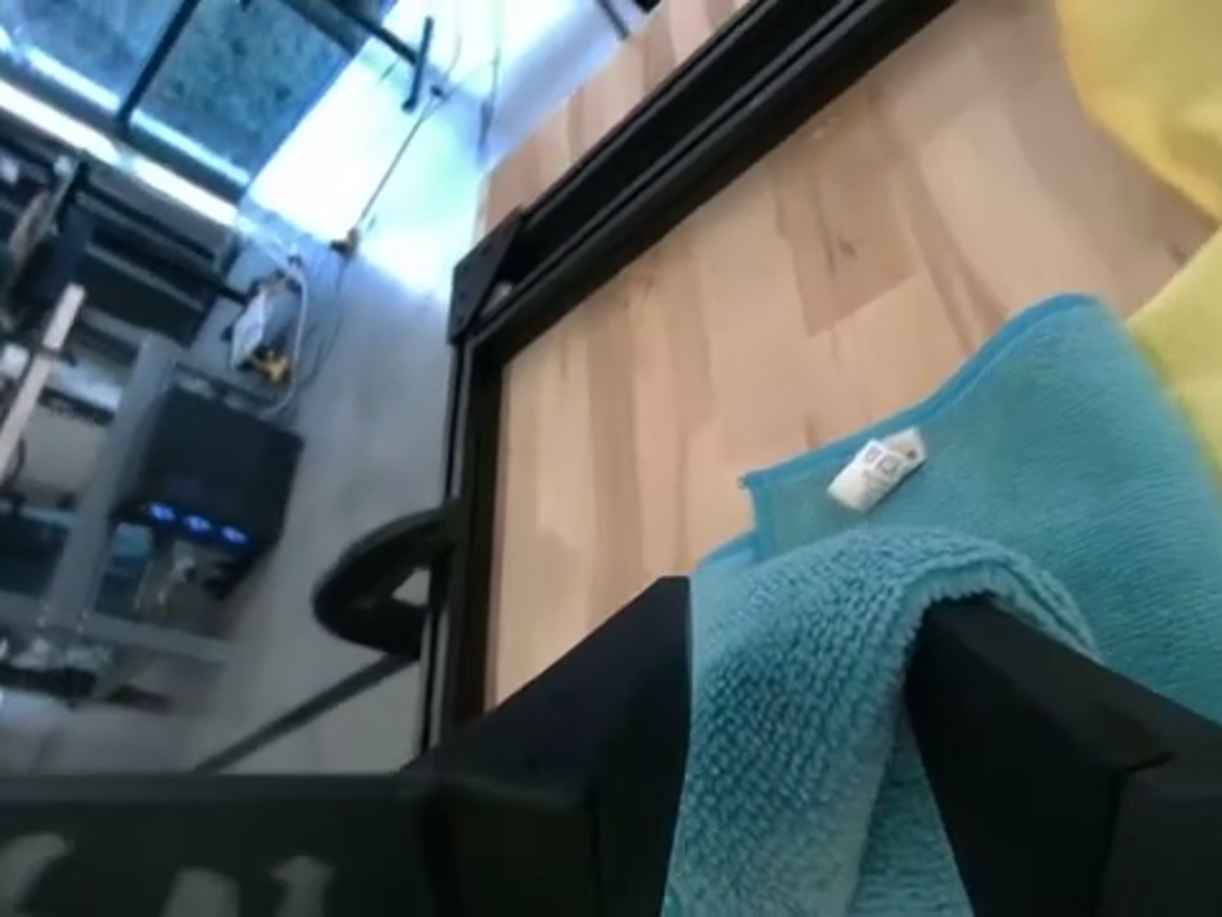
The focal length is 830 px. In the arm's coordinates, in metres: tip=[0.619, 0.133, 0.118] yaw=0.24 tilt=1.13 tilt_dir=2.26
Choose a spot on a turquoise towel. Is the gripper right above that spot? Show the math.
Turquoise towel: pixel (810, 676)
Spot straight below the gripper: (788, 610)
Offset right in the image ≈ 0.008 m
Offset up in the image ≈ -0.012 m
Image right, in the arm's axes = (cos(yaw), sin(yaw)) = (cos(0.24), sin(0.24)) = (0.971, 0.238)
Image up, in the arm's axes = (-sin(yaw), cos(yaw)) = (-0.238, 0.971)
Move = offset right × image right + offset up × image up = 0.008 × (0.971, 0.238) + (-0.012) × (-0.238, 0.971) = (0.011, -0.010) m
New position = tip + move = (0.619, 0.133) + (0.011, -0.010) = (0.630, 0.123) m
Distance to move = √(0.011² + (-0.010)²) = 0.015 m
Lined up (within 0.02 m)? 0.015 < 0.02, so yes
